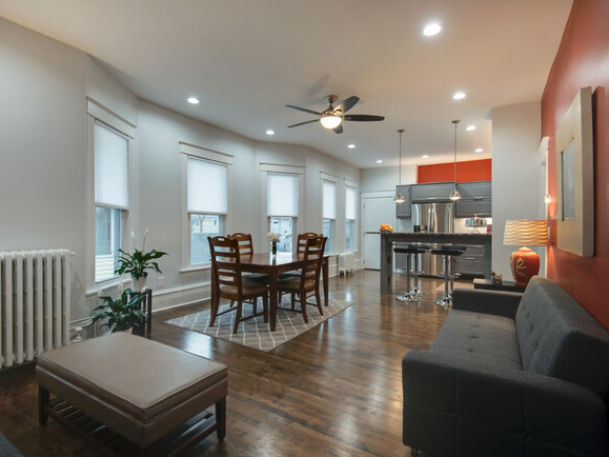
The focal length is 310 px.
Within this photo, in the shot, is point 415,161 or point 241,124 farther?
point 415,161

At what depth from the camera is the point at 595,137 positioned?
1.57 metres

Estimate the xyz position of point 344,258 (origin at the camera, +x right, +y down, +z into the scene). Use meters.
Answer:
(0.96, 0.72, 7.39)

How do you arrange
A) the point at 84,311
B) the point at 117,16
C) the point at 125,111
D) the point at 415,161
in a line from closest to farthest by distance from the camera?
the point at 117,16 < the point at 84,311 < the point at 125,111 < the point at 415,161

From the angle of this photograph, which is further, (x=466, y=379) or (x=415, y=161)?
(x=415, y=161)

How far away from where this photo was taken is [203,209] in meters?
4.92

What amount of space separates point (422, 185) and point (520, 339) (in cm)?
620

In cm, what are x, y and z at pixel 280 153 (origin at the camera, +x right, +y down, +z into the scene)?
(-48, -149, 609)

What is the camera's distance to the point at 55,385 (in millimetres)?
1627

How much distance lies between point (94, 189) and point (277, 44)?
2.28m

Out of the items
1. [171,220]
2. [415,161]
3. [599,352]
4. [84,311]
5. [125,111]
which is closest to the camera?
[599,352]

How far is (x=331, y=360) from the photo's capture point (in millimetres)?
2655

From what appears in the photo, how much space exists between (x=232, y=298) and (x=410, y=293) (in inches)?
123

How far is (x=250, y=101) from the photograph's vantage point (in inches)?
161

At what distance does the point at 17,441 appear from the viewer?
163 cm

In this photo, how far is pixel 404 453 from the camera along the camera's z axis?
5.11ft

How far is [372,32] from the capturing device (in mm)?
2571

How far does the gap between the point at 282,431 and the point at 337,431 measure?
306 millimetres

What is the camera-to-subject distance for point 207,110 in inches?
173

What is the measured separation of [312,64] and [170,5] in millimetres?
1351

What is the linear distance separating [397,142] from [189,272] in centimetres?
444

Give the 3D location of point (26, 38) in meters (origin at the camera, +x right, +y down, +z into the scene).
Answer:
(-2.29, -1.56, 2.55)

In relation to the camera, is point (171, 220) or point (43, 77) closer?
point (43, 77)
